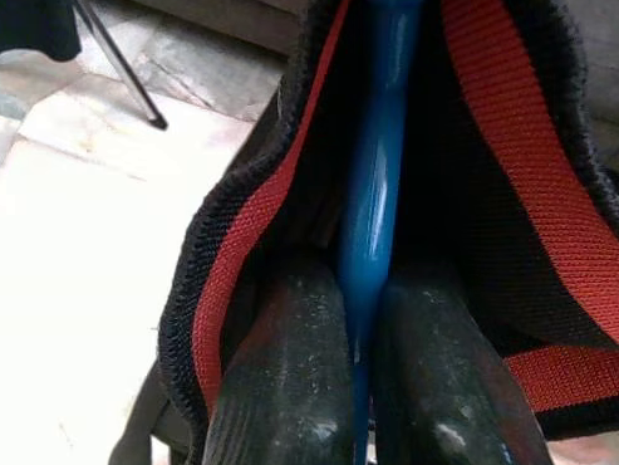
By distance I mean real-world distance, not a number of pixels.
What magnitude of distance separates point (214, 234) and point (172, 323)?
0.016m

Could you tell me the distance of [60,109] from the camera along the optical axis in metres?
1.068

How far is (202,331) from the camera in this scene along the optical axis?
3.07 inches

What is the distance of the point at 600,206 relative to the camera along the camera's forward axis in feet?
0.217

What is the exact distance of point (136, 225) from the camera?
0.960 metres

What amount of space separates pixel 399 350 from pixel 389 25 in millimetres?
45

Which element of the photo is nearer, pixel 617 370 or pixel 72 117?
pixel 617 370

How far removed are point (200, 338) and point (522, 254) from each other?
52 millimetres

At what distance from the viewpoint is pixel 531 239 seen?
0.077 m

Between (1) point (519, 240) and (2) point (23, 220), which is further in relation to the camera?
(2) point (23, 220)

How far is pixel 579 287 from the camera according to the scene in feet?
0.246

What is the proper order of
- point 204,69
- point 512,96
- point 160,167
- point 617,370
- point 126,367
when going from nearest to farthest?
point 512,96 < point 617,370 < point 126,367 < point 160,167 < point 204,69

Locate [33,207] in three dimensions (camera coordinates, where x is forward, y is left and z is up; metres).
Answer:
(0.929, 0.504, 0.045)

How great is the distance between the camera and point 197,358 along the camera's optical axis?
0.262 feet

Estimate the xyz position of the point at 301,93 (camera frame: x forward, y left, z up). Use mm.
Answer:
(71, 1, 19)

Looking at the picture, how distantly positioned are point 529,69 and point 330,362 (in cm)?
4.5

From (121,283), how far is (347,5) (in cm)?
89.6

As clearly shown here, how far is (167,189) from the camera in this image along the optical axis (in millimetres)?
1020

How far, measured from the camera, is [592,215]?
0.067 meters

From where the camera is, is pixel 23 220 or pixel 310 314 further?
pixel 23 220

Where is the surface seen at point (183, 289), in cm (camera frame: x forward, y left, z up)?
(7.3, 1.8, -0.8)

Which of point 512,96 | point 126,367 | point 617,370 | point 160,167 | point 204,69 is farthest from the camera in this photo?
point 204,69

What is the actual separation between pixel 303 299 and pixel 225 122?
3.714 ft
